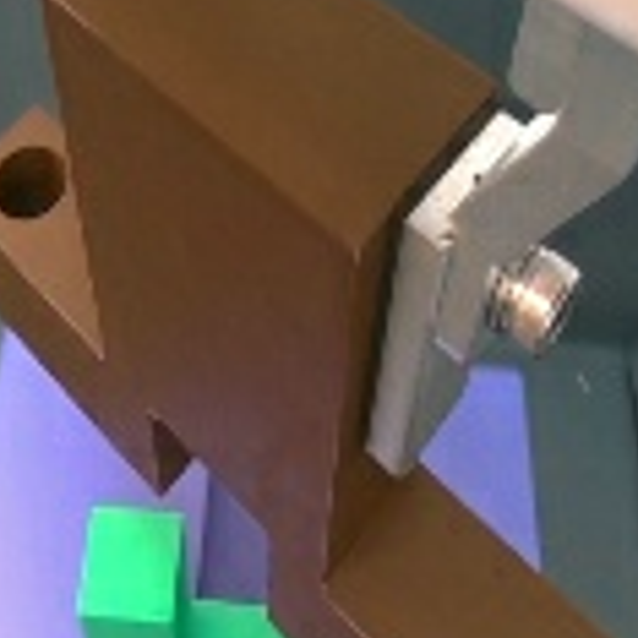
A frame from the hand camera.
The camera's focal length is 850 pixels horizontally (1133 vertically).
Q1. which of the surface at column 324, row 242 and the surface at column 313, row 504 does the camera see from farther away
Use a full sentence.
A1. Of the surface at column 324, row 242 and the surface at column 313, row 504, the camera is farther from the surface at column 313, row 504.

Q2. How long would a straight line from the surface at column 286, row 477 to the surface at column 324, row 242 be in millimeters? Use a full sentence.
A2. The actual distance between the surface at column 286, row 477 and the surface at column 324, row 242 is close to 47mm.

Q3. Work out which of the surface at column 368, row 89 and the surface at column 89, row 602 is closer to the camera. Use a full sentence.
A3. Of the surface at column 368, row 89 and the surface at column 89, row 602, the one in front from the camera's view is the surface at column 368, row 89.

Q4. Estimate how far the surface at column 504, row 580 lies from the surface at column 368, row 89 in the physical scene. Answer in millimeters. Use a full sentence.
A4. The surface at column 368, row 89 and the surface at column 504, row 580 are 81mm apart.

